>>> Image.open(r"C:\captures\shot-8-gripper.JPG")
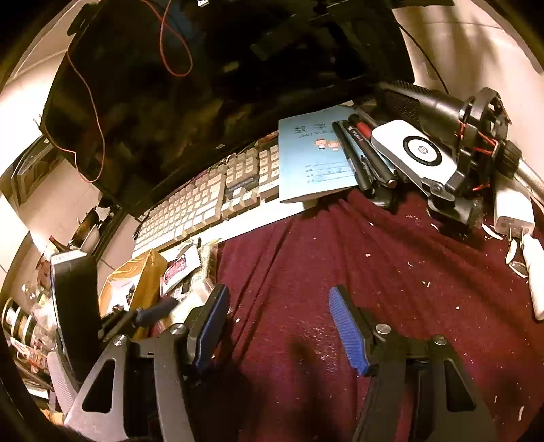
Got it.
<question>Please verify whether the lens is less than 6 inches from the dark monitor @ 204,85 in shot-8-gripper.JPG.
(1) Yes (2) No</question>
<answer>(2) No</answer>
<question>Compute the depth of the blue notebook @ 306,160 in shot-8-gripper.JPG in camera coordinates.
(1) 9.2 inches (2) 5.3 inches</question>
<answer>(1) 9.2 inches</answer>
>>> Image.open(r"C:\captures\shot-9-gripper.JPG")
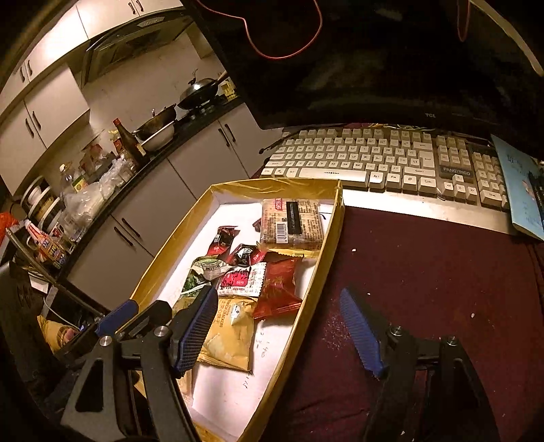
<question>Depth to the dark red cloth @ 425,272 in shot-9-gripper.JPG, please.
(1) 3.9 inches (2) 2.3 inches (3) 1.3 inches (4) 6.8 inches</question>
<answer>(4) 6.8 inches</answer>
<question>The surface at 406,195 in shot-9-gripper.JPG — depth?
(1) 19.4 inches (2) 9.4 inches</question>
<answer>(2) 9.4 inches</answer>
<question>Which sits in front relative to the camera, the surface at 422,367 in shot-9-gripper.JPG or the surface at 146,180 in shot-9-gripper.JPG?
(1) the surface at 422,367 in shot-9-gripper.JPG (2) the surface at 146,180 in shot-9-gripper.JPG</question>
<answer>(1) the surface at 422,367 in shot-9-gripper.JPG</answer>
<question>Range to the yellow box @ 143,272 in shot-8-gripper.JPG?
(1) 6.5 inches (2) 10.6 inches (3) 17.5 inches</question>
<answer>(2) 10.6 inches</answer>
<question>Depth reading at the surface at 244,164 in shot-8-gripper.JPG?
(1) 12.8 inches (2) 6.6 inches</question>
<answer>(1) 12.8 inches</answer>
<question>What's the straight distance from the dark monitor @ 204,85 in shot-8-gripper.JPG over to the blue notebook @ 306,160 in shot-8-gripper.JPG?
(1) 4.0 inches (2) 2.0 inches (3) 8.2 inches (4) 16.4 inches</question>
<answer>(3) 8.2 inches</answer>
